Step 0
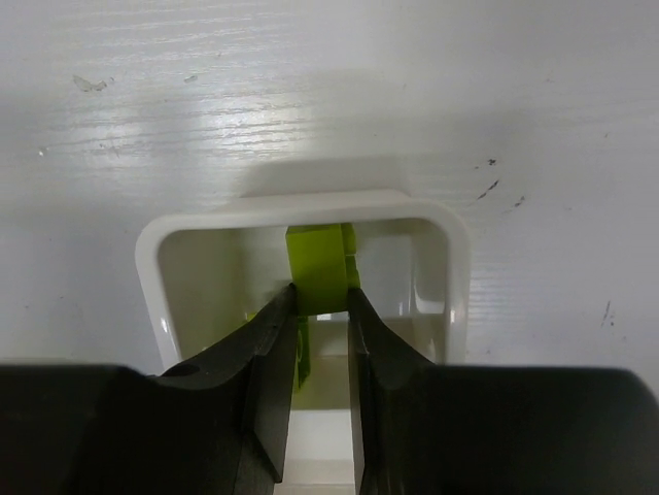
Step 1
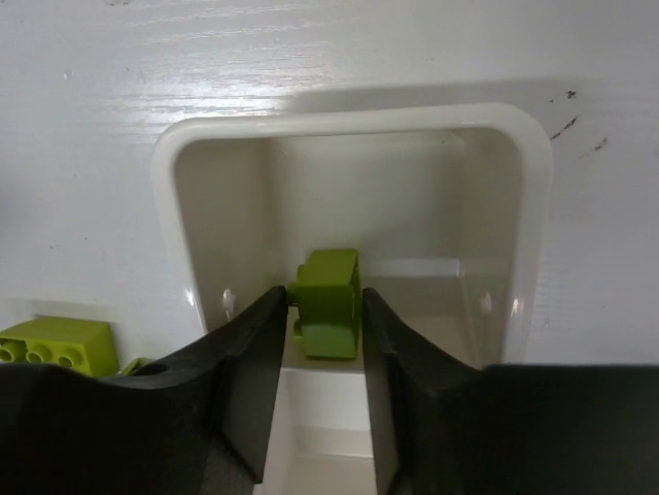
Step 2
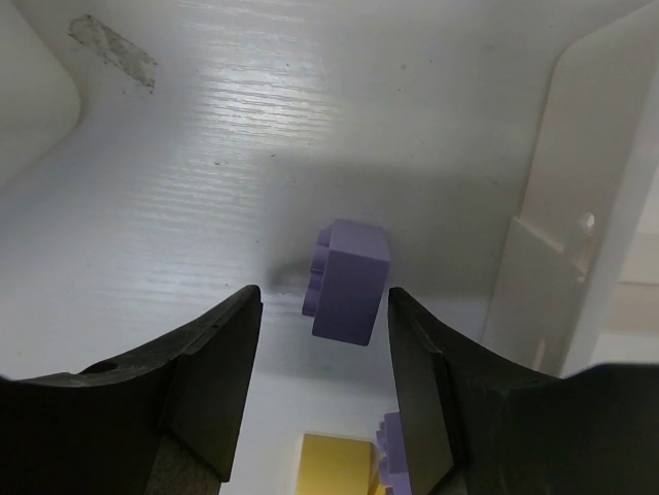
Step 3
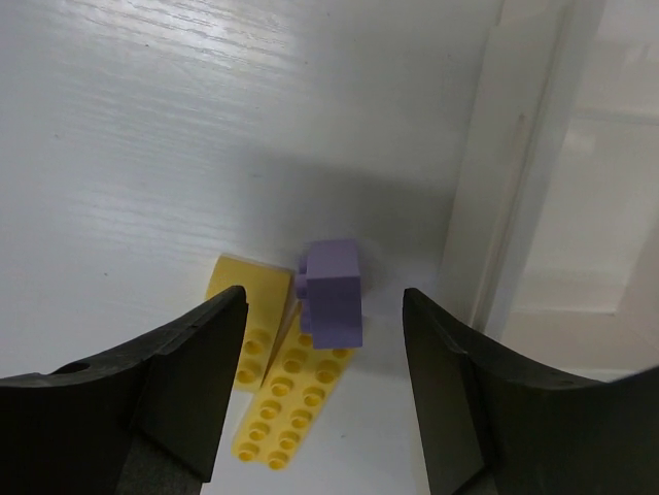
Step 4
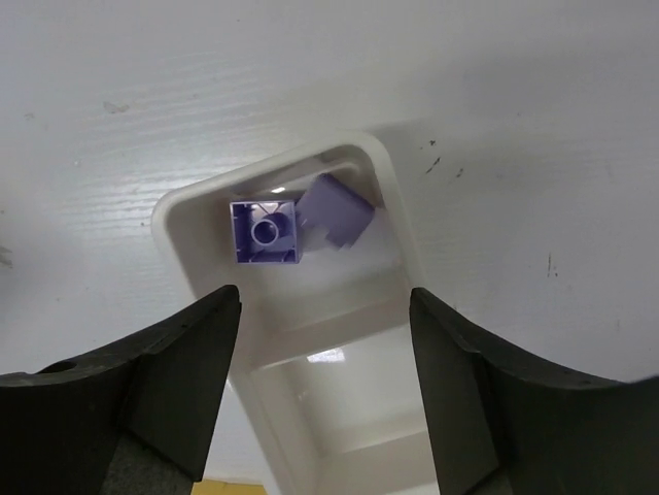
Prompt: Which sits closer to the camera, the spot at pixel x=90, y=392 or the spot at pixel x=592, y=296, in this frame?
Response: spot at pixel x=90, y=392

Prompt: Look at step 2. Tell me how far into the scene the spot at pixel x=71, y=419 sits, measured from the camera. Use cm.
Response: 4.9

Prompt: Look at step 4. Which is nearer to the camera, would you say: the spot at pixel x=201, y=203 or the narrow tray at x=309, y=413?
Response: spot at pixel x=201, y=203

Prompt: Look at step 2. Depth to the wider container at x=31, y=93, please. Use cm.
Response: 12.9

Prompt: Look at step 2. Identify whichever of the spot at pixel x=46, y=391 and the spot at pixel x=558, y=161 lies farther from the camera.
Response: spot at pixel x=558, y=161

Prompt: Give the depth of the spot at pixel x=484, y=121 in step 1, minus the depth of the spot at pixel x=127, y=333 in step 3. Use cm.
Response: -9.6

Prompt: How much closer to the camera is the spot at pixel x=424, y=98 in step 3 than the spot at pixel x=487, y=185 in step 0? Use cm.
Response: 2.4

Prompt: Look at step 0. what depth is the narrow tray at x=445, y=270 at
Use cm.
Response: 11.9

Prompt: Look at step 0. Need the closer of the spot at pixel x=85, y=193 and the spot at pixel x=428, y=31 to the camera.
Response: spot at pixel x=428, y=31

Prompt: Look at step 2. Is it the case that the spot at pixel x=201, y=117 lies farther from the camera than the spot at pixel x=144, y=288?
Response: No

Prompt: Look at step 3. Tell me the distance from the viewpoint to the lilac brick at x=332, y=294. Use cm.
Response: 14.3

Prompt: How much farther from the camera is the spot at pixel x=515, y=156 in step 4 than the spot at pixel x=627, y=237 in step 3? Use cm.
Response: 3.9

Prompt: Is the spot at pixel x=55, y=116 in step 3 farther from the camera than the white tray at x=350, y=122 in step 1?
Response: Yes

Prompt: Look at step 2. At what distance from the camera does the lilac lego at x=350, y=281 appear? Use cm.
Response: 12.4

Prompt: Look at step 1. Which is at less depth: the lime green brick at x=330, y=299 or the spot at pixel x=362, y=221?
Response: lime green brick at x=330, y=299

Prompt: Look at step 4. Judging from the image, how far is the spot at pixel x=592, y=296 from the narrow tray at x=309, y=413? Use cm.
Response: 17.6

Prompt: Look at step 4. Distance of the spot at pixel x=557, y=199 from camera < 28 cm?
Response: Yes

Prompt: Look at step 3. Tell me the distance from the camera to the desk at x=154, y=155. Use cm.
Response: 15.1

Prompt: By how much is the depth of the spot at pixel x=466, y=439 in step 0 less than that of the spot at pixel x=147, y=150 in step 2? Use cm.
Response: 11.2

